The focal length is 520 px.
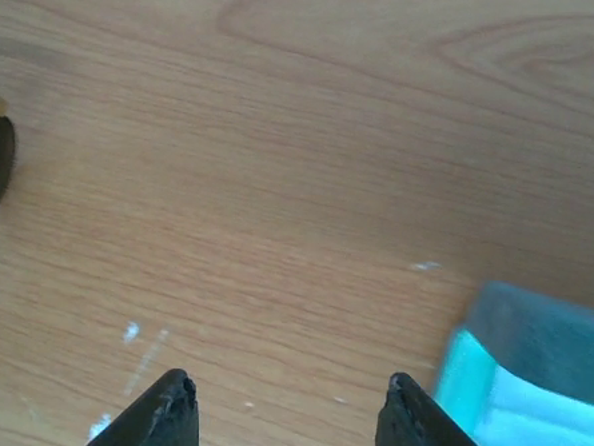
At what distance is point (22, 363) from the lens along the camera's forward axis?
206 mm

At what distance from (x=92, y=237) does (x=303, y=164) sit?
0.300ft

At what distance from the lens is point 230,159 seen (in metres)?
0.212

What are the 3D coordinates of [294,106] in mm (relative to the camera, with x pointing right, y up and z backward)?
(-1, 48, -213)

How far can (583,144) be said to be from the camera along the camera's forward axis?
199 millimetres

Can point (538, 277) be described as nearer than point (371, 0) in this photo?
Yes

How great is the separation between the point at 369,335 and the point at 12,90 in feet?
0.616

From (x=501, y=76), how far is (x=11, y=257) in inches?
8.39

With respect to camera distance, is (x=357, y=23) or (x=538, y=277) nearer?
(x=538, y=277)

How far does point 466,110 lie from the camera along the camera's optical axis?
206mm

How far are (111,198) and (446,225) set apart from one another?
0.135 m

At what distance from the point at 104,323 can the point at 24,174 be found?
7.5 centimetres

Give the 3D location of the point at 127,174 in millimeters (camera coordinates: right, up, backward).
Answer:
(-71, 20, -216)

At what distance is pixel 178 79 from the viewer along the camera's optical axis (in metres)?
0.221

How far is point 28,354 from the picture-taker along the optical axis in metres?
0.206

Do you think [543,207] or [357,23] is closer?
[543,207]

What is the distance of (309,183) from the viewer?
0.679ft

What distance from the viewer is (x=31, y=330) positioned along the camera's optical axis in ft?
0.682

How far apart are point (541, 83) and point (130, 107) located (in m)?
0.168

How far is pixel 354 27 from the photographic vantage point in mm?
217

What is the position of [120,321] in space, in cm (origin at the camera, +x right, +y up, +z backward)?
(-7.0, -3.9, -20.5)
